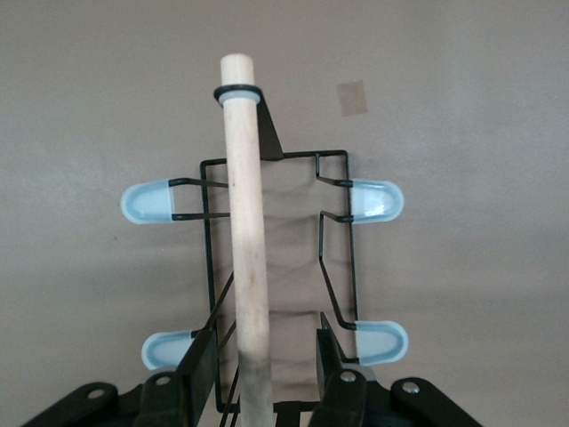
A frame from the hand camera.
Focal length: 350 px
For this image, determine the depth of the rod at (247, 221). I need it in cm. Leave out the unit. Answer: 13.3
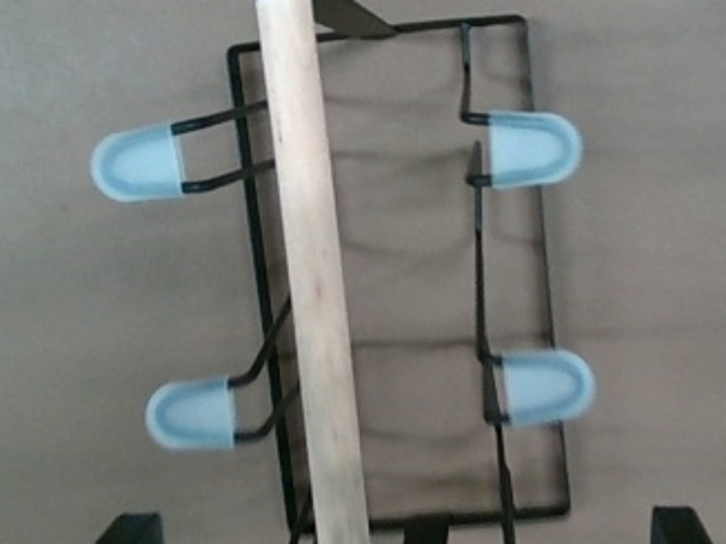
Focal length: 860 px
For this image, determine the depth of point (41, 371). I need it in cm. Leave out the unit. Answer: 43.4
